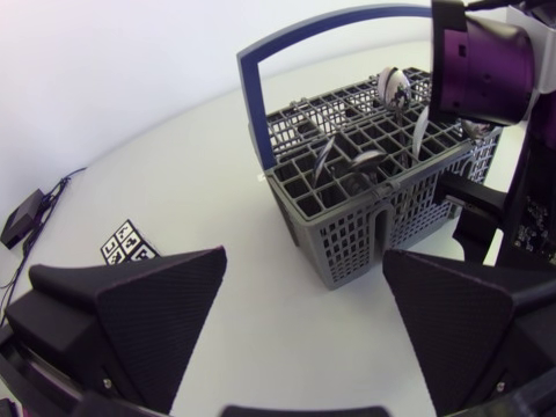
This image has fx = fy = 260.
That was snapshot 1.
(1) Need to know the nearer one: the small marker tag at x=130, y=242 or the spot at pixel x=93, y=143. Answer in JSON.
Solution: {"value": "small marker tag at x=130, y=242"}
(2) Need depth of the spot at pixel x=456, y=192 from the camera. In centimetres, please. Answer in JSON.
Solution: {"value_cm": 15.4}
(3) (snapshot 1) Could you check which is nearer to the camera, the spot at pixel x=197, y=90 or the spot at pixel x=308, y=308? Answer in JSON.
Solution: {"value": "spot at pixel x=308, y=308"}
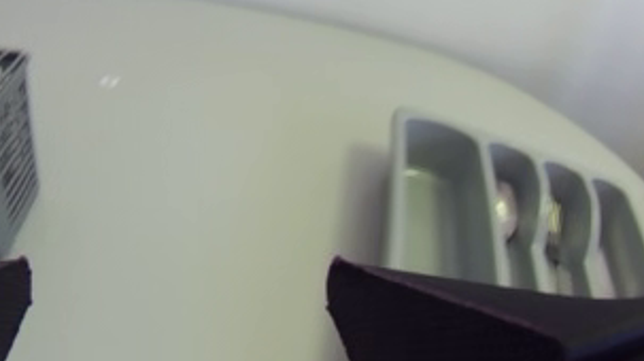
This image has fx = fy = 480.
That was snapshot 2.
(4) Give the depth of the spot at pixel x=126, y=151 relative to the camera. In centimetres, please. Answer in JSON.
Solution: {"value_cm": 38.8}
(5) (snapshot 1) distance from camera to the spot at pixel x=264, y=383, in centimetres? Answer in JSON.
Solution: {"value_cm": 20.1}
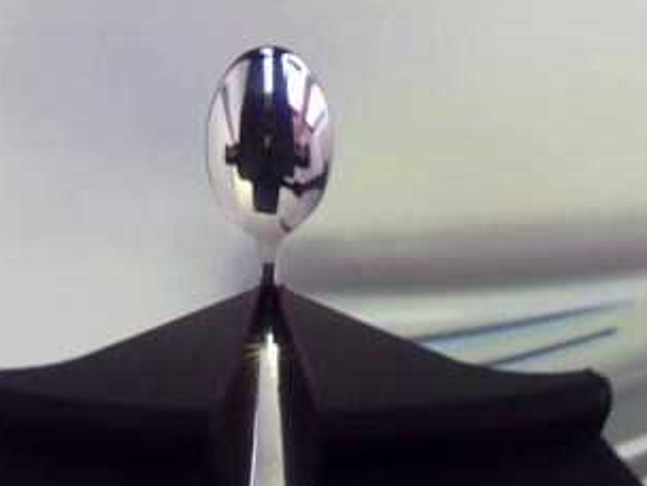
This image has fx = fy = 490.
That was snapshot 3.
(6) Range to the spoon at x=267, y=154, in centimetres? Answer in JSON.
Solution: {"value_cm": 9.8}
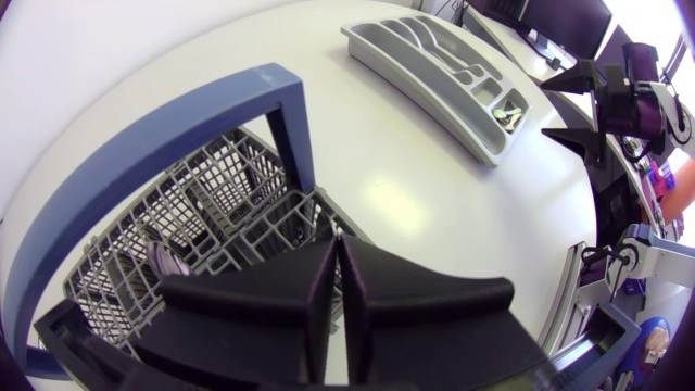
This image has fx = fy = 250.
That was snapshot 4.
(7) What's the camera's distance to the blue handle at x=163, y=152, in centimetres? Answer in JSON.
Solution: {"value_cm": 5.0}
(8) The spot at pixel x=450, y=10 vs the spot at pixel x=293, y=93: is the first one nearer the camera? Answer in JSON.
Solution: {"value": false}
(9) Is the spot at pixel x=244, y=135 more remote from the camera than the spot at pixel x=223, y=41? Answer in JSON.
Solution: {"value": false}
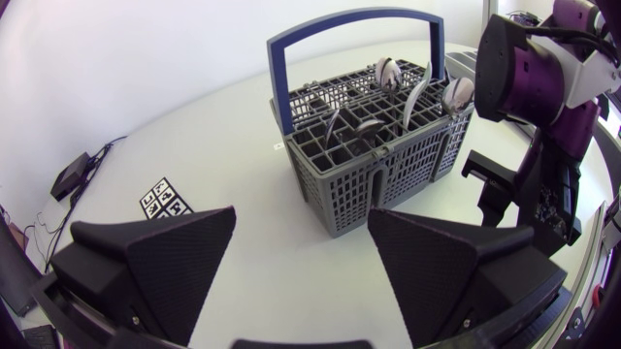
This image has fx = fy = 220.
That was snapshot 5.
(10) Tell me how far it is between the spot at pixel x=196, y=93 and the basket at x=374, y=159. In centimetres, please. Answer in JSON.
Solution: {"value_cm": 64.2}
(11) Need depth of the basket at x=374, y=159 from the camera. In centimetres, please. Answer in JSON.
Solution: {"value_cm": 16.5}
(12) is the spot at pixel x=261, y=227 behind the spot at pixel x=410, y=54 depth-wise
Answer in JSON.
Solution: {"value": false}
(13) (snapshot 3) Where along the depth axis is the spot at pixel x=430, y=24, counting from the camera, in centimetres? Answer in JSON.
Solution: {"value_cm": 20.0}
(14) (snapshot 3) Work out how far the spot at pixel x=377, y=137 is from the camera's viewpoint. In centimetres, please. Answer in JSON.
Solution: {"value_cm": 20.2}
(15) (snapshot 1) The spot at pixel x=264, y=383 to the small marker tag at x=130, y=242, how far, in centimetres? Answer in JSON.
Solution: {"value_cm": 21.3}
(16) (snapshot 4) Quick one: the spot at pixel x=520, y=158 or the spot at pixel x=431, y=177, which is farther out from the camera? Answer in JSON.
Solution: {"value": "spot at pixel x=520, y=158"}
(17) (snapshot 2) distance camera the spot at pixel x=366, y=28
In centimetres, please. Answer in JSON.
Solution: {"value_cm": 71.1}
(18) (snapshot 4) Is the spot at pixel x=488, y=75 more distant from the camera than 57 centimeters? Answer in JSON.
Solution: {"value": false}
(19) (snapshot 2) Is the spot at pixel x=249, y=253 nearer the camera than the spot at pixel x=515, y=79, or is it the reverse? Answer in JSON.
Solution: {"value": "spot at pixel x=249, y=253"}
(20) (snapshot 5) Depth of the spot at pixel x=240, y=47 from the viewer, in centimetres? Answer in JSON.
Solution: {"value_cm": 58.9}
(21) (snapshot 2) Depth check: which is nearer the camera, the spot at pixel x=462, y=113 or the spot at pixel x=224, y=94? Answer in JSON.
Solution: {"value": "spot at pixel x=224, y=94"}
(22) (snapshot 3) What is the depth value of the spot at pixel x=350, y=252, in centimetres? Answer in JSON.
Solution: {"value_cm": 20.5}
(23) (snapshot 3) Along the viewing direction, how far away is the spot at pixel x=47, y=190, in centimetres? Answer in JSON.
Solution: {"value_cm": 17.8}
